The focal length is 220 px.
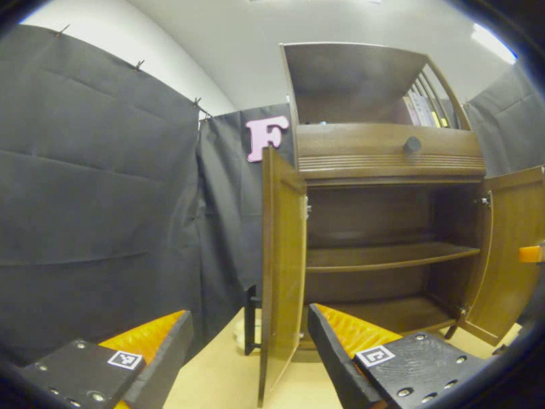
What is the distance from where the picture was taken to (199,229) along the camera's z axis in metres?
1.258

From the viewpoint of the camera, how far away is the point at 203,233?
4.124 feet

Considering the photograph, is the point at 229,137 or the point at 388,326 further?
the point at 229,137

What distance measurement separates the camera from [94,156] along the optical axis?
0.660 m

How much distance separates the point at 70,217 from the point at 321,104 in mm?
1213

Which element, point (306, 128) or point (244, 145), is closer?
point (306, 128)

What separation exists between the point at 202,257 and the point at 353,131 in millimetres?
1146

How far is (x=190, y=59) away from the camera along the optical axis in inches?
62.34

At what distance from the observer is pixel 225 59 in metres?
1.754

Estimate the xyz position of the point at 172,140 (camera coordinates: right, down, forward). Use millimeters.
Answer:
(-601, -452, 1176)

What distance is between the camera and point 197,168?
138.8cm

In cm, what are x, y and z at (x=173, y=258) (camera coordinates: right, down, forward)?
(-53.3, 34.0, 106.3)

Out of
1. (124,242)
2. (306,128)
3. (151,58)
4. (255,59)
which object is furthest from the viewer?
(255,59)

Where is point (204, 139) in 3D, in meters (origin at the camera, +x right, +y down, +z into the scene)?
(-0.480, -0.538, 1.436)

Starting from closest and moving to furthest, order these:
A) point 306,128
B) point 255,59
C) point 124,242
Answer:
point 306,128
point 124,242
point 255,59

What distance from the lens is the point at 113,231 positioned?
2.412 ft

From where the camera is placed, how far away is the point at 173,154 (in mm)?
1175

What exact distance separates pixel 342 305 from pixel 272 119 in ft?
4.285

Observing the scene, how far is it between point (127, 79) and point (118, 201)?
0.776 meters

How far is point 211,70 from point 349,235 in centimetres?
232.2

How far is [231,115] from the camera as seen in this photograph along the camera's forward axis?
1.462 meters

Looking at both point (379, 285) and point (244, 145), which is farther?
point (244, 145)

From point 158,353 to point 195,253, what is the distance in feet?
4.108
